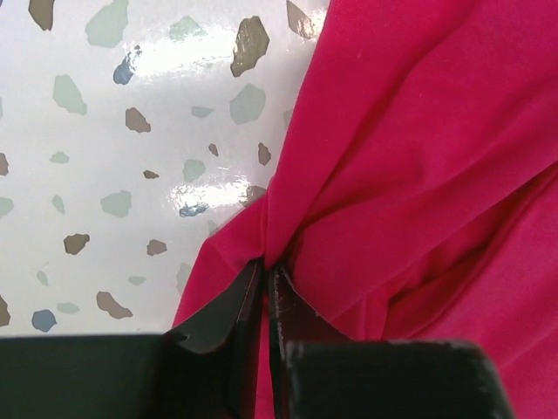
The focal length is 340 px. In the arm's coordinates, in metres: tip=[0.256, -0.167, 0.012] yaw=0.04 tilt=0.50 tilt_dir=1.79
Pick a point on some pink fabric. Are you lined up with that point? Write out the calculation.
Pink fabric: pixel (407, 209)
Spot straight below the gripper: (266, 267)
Offset right in the image ~ 0.055 m
Offset up in the image ~ 0.031 m
Image right, in the arm's axes = (cos(yaw), sin(yaw)) = (cos(0.04), sin(0.04)) = (0.999, 0.040)
Image up, in the arm's axes = (-sin(yaw), cos(yaw)) = (-0.040, 0.999)
Move = offset right * image right + offset up * image up = 0.055 * (0.999, 0.040) + 0.031 * (-0.040, 0.999) = (0.054, 0.033) m
Target = tip + move = (0.256, -0.167) + (0.054, 0.033) = (0.310, -0.134) m
Distance to move = sqrt(0.054**2 + 0.033**2) = 0.063 m
Lined up (within 0.02 m)? 0.063 >= 0.02, so no
